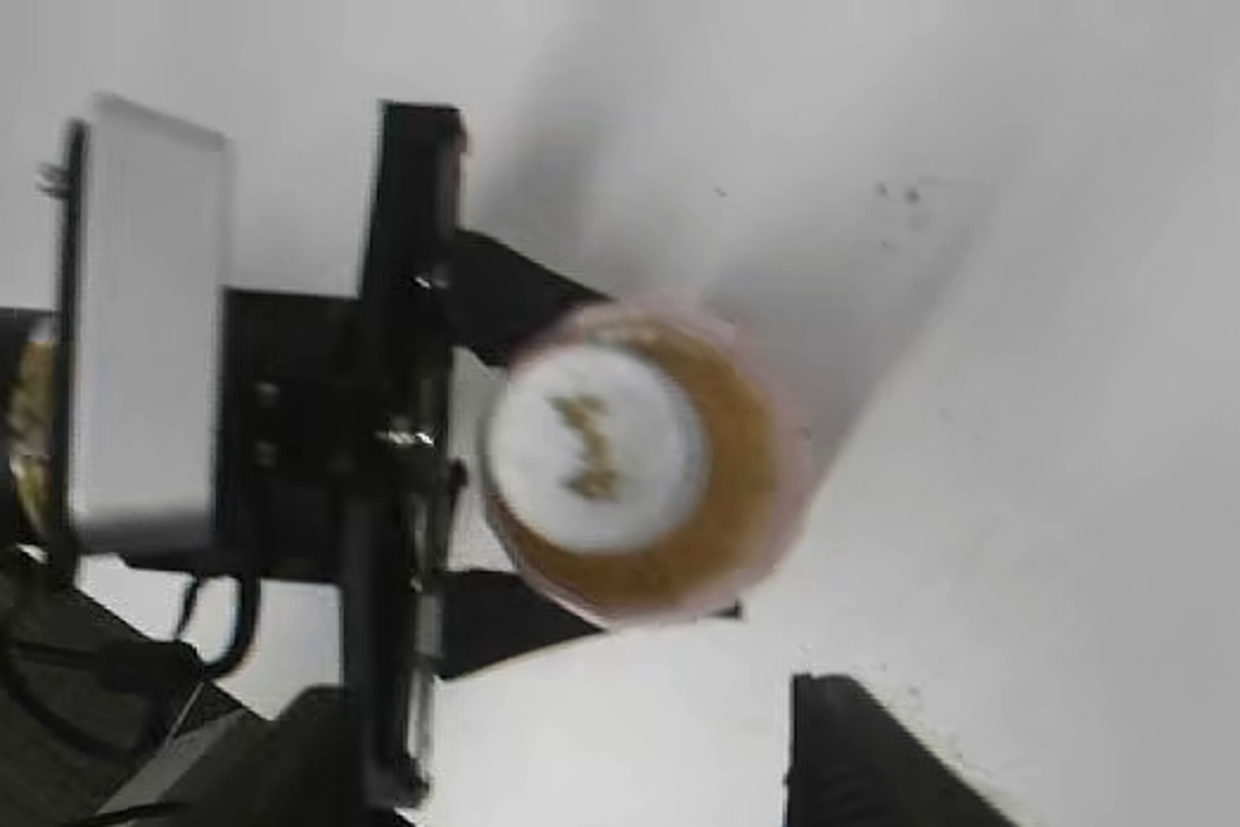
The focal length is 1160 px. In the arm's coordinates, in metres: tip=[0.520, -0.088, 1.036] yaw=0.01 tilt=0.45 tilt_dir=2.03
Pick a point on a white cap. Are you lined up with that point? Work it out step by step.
White cap: at (596, 456)
Spot straight below the gripper: (727, 580)
Offset right in the picture: about -0.006 m
Offset up in the picture: about 0.034 m
Picture right, in the arm's axes = (cos(yaw), sin(yaw)) = (cos(0.01), sin(0.01)) = (1.000, 0.010)
Picture up, in the arm's axes = (-sin(yaw), cos(yaw)) = (-0.010, 1.000)
Move = offset right * picture right + offset up * picture up = -0.006 * (1.000, 0.010) + 0.034 * (-0.010, 1.000) = (-0.006, 0.034) m
Goal = tip + move = (0.520, -0.088) + (-0.006, 0.034) = (0.514, -0.054) m
Distance to move = sqrt((-0.006)^2 + 0.034^2) = 0.035 m
Lined up (within 0.02 m)? 0.035 >= 0.02, so no
